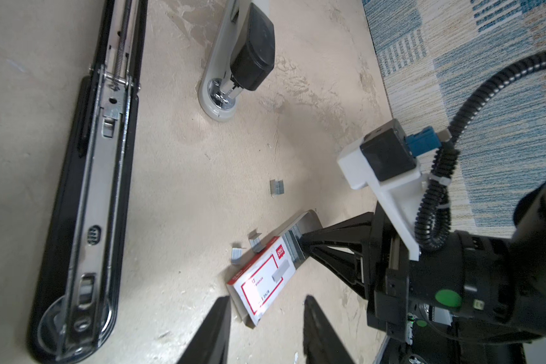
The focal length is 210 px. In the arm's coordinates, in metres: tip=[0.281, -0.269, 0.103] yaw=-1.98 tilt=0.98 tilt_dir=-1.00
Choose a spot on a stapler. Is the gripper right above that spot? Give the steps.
Stapler: pixel (96, 186)
Where the gripper would land: (185, 287)
Error right in the picture ≈ -0.065 m
Error up in the picture ≈ 0.054 m
Picture right, in the arm's axes = (cos(yaw), sin(yaw)) = (cos(-1.98), sin(-1.98)) = (-0.398, -0.917)
Picture up, in the arm's axes = (-sin(yaw), cos(yaw)) = (0.917, -0.398)
Move = error right * picture right + error up * picture up = -0.065 * (-0.398, -0.917) + 0.054 * (0.917, -0.398) = (0.075, 0.038) m
Goal = tip + move = (0.281, -0.269) + (0.075, 0.038) = (0.356, -0.231) m
Length of the move = sqrt(0.075^2 + 0.038^2) = 0.084 m
Lined up (within 0.02 m)? 0.084 >= 0.02, so no
